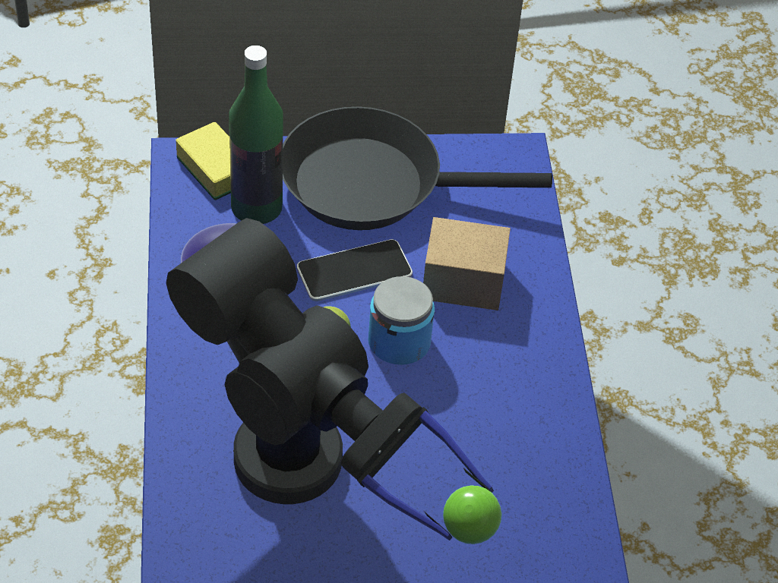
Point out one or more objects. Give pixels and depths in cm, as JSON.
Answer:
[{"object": "bottle", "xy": [256, 145], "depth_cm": 240.3}, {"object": "pan", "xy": [373, 168], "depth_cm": 260.9}]

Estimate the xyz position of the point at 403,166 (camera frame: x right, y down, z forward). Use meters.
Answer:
(0.021, -0.190, 2.614)

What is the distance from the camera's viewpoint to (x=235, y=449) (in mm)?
2223

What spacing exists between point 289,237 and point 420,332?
299 millimetres

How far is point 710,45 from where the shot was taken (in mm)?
4222

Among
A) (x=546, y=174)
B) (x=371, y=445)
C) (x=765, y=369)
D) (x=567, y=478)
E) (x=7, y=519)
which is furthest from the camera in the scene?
(x=765, y=369)

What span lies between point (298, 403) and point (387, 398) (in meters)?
0.331

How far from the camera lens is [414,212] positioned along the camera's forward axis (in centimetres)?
255.9

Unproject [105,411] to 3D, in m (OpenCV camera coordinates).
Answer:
(-0.561, 0.239, 3.408)

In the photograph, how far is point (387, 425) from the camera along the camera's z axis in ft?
6.609

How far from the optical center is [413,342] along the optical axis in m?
2.332

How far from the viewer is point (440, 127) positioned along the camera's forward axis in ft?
10.303

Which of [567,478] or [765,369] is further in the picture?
[765,369]

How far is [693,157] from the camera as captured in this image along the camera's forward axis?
3963mm

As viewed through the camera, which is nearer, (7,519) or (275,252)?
(275,252)

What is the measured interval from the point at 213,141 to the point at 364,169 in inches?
9.11

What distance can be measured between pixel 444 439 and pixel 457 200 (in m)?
0.646

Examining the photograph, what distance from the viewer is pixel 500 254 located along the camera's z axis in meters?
2.406
